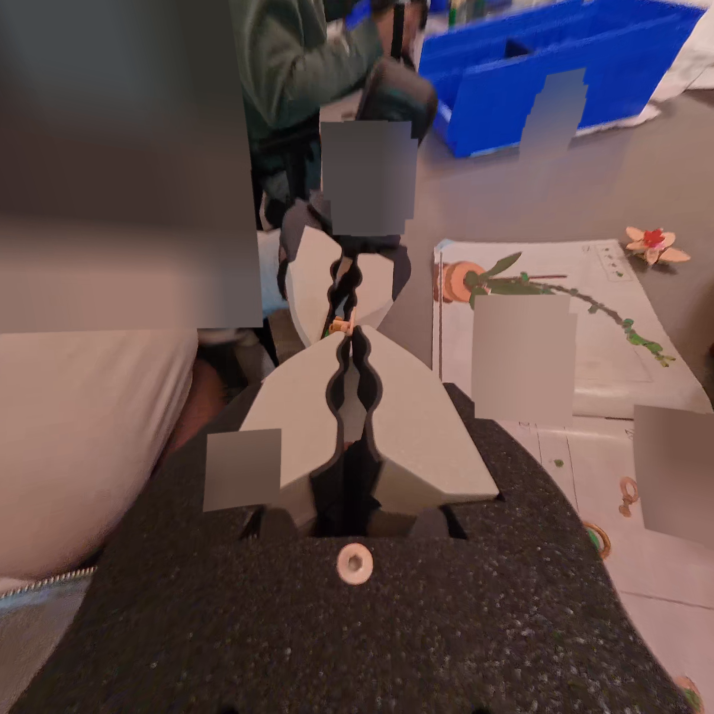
Weighing the grey table at pixel (521, 193) against pixel (688, 362) for camera distance, the nearer is pixel (688, 362).
Checking pixel (268, 119) against pixel (98, 396), the one with less depth is pixel (98, 396).
The actual distance between pixel (256, 654) and the grey table at pixel (521, 193) is close to 470 millimetres.
The distance from the camera to pixel (440, 105) is 445 millimetres.
The distance from pixel (98, 396) to pixel (192, 460) is 184 millimetres.
Relative to the camera, pixel (349, 501) sits at a depth of 205 millimetres.
